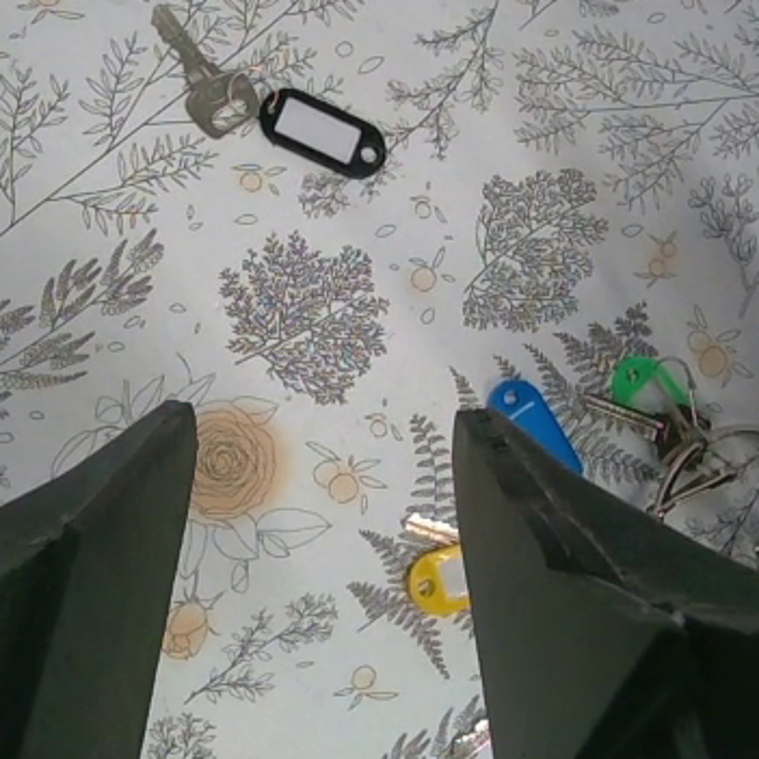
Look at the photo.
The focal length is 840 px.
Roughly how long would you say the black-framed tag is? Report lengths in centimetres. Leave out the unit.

4.9

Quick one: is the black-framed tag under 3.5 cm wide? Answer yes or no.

Yes.

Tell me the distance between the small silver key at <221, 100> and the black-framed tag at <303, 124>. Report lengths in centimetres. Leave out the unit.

3.1

